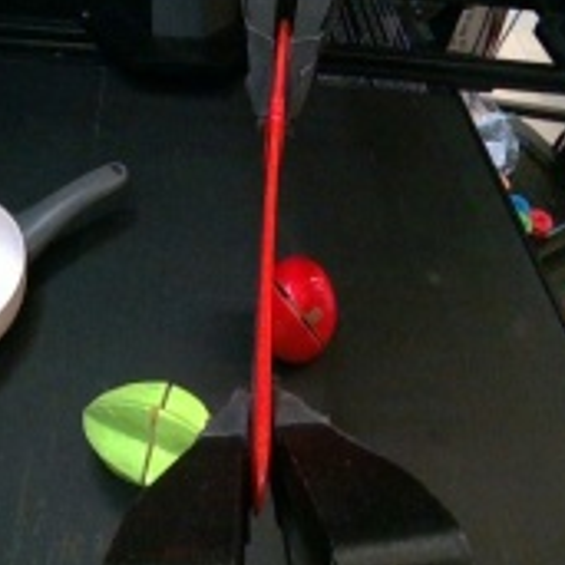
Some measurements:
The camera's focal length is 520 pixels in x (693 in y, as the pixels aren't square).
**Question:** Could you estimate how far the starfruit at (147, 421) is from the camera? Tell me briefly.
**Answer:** Looks like 27.3 cm.

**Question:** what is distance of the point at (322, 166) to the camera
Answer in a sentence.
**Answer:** I'd estimate 48.8 cm.

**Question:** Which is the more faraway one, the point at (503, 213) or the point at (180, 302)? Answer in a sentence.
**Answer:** The point at (503, 213) is deeper.

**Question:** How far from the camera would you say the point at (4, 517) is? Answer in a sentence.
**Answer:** It's roughly 27.0 cm from the lens.

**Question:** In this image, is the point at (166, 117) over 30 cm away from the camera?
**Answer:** Yes.

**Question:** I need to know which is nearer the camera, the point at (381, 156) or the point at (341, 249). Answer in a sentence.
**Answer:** I'd say the point at (341, 249).

